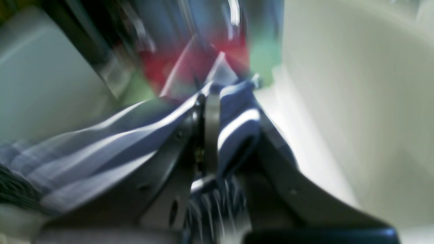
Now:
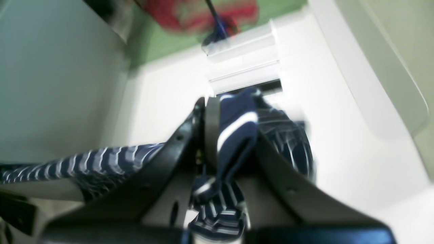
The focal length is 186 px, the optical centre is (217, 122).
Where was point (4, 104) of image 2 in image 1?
out of view
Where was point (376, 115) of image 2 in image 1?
hidden
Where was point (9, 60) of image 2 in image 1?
out of view
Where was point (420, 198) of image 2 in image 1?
out of view
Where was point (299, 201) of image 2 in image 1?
on the gripper
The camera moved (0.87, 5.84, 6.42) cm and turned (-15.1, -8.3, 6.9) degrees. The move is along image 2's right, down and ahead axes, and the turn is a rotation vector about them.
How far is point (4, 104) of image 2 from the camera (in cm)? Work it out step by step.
Match in image 1: out of view, so can't triangulate
Depth ≈ 48.5 cm
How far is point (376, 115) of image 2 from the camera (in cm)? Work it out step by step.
Match in image 1: hidden, so can't triangulate
Depth ≈ 39.1 cm
